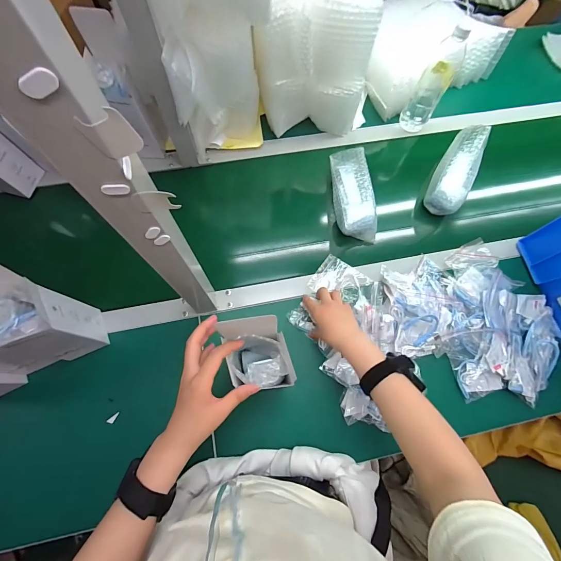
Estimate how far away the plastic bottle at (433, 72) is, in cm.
65.6
